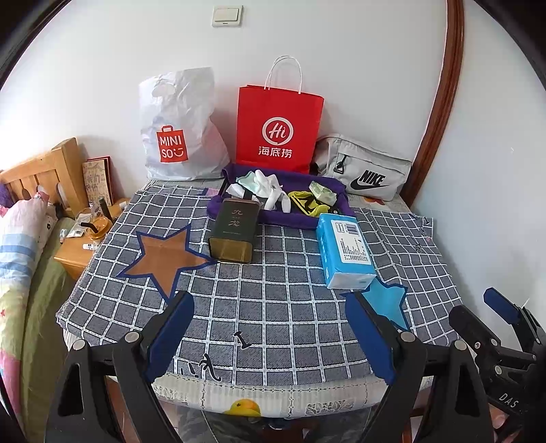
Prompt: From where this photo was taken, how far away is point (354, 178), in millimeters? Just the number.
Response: 603

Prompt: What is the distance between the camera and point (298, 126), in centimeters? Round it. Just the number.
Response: 52

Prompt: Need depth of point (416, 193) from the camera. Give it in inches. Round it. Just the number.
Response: 29

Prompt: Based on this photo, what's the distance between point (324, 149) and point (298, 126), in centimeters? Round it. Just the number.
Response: 14

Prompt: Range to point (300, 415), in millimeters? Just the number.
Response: 220

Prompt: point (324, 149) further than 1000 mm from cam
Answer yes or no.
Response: No

